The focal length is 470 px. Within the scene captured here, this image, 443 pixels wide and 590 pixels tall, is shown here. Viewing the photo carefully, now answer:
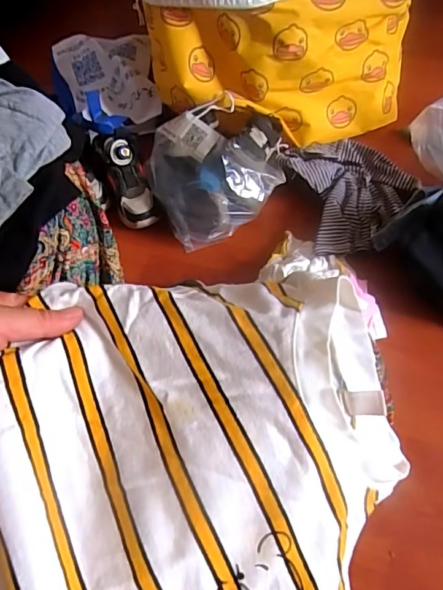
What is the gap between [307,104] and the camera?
36.98 inches

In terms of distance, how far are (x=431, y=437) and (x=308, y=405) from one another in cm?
50.3

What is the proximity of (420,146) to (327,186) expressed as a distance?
232 millimetres

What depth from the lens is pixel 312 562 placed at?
0.25 meters

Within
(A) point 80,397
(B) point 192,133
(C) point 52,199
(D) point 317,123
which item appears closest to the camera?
(A) point 80,397

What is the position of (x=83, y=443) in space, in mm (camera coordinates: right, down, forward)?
(-78, 83, 264)

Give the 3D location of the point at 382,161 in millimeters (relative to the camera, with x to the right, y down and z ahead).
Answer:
(313, -260, 916)

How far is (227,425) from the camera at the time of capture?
25.2 cm

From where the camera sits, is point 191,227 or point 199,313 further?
point 191,227

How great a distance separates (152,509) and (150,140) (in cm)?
95.2

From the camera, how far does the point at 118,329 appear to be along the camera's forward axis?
288 millimetres

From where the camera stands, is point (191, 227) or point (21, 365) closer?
point (21, 365)

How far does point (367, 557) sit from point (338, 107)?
0.81m

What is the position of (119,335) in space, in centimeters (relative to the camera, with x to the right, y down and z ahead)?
(-6.2, 2.5, 28.7)

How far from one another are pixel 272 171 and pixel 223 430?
0.71 meters

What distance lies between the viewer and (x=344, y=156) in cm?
92.4

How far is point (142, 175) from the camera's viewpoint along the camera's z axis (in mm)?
907

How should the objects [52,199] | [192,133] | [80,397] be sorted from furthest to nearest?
1. [192,133]
2. [52,199]
3. [80,397]

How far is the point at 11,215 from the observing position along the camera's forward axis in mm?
315

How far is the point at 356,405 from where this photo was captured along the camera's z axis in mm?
255

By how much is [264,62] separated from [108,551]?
2.778 feet

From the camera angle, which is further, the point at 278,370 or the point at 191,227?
the point at 191,227

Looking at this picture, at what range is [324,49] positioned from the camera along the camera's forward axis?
869mm
